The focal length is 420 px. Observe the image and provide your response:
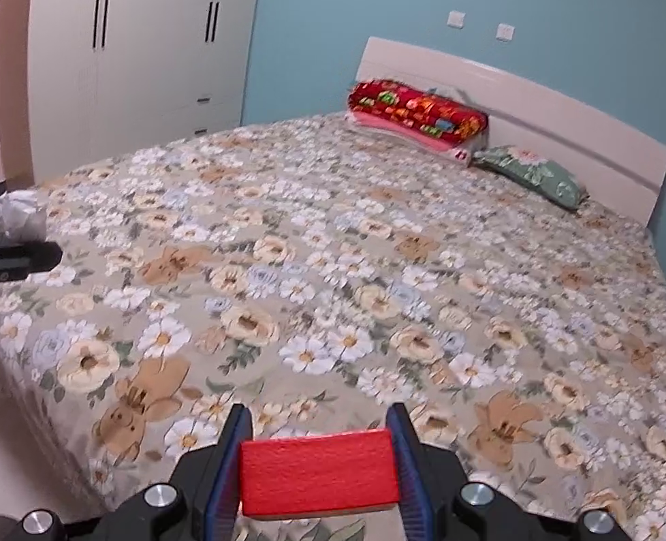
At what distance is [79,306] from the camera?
0.572 m

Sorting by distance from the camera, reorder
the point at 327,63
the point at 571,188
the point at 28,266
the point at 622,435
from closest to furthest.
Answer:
the point at 28,266 < the point at 622,435 < the point at 571,188 < the point at 327,63

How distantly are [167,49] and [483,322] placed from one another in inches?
90.18

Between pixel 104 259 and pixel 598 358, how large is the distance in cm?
99.3

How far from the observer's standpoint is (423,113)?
1768 millimetres

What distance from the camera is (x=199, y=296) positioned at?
0.657m

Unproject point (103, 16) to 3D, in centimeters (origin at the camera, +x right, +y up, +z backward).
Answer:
(-113.0, 133.9, -160.6)

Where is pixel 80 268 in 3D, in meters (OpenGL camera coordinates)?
(-0.455, 0.015, -0.659)

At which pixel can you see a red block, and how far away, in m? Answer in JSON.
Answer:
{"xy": [320, 473], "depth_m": 0.093}

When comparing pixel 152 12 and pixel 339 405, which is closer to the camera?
pixel 339 405

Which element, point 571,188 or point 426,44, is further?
point 426,44

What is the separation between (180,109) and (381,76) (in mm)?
1245

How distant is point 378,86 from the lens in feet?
6.130

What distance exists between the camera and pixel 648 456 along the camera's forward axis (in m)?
0.501

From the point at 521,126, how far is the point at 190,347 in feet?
6.630

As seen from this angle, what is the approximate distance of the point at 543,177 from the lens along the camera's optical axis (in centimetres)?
167.0

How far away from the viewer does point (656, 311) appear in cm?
97.9

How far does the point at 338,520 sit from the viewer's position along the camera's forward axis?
37.3 centimetres
